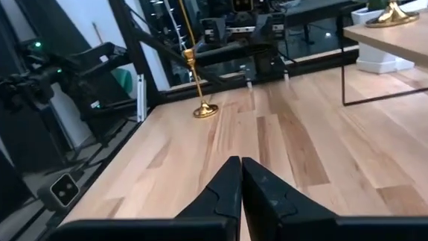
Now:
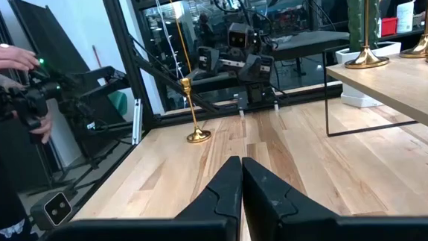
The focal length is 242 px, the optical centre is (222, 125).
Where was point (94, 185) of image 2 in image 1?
[101, 165]
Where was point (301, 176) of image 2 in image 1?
[316, 149]
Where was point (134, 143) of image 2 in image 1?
[139, 121]
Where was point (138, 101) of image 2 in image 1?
[140, 76]
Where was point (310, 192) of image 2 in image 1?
[326, 166]
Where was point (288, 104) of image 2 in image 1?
[299, 74]
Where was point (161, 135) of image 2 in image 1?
[166, 111]
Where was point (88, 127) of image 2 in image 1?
[92, 106]
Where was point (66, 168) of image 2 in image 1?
[78, 148]
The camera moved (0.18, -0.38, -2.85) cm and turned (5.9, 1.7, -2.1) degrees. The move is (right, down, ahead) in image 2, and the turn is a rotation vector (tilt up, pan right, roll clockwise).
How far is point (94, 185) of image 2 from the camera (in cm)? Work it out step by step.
In image 1: (101, 165)
Lens distortion: small
With the camera's turn undone = (101, 165) rotated by (-5.9, -1.7, 2.1) degrees = (87, 187)
Disparity in x = 87 - 94 = -7 px, too small to triangulate
Depth by eye ≈ 51.7 cm
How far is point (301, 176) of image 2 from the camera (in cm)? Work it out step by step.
In image 1: (316, 149)
Lens distortion: small
With the camera's turn undone = (316, 149) rotated by (-5.9, -1.7, 2.1) degrees = (308, 177)
Disparity in x = 308 - 301 = 7 px, too small to triangulate
Depth by eye ≈ 40.4 cm
